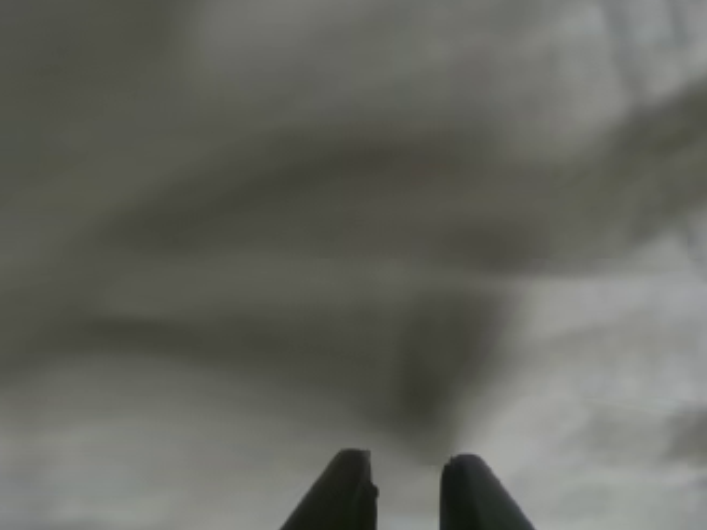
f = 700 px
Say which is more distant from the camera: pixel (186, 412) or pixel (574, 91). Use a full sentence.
For pixel (186, 412) versus pixel (574, 91), the deeper object is pixel (186, 412).
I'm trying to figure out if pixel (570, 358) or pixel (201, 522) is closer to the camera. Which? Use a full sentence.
For pixel (570, 358) versus pixel (201, 522), closer to the camera is pixel (570, 358).
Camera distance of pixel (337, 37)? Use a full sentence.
The photo places pixel (337, 37) at a depth of 88 mm.
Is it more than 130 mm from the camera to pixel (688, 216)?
No.
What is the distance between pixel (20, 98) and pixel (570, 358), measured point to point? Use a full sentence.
The real-world distance between pixel (20, 98) and pixel (570, 358) is approximately 84 mm.
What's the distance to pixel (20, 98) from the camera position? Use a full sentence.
The distance from the camera to pixel (20, 98) is 98 mm.
